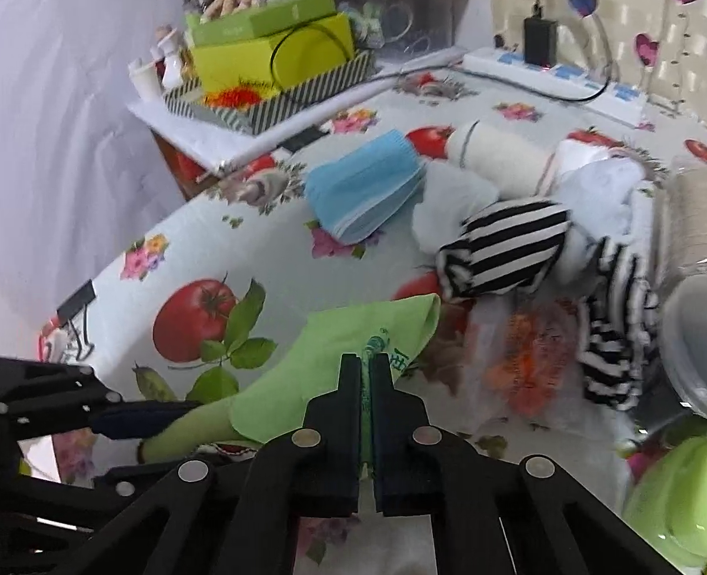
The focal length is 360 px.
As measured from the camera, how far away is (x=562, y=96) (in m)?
0.34

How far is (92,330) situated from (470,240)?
286mm

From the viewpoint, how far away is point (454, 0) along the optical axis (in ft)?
1.55

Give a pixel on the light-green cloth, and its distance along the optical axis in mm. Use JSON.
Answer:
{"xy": [303, 374], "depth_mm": 145}

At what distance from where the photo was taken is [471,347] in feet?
0.49

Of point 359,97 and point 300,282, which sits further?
point 359,97

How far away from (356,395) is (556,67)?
1.630ft

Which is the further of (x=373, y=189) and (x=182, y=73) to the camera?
(x=182, y=73)

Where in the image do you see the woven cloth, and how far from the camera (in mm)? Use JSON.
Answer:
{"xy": [186, 429], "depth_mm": 143}

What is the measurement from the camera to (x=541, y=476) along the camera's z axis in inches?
2.42

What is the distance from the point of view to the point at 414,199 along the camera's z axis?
261 mm

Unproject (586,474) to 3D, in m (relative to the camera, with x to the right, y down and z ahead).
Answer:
(0.107, 0.088, 0.126)

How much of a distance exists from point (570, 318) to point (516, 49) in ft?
1.83

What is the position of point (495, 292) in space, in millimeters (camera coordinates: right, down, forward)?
(68, 3, 164)

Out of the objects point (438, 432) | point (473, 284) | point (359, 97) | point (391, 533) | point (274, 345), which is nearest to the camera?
point (438, 432)

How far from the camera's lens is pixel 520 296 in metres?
0.16

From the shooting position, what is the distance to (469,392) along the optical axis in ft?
0.46

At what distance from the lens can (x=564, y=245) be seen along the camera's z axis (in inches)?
6.69

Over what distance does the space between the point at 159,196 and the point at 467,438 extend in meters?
1.11
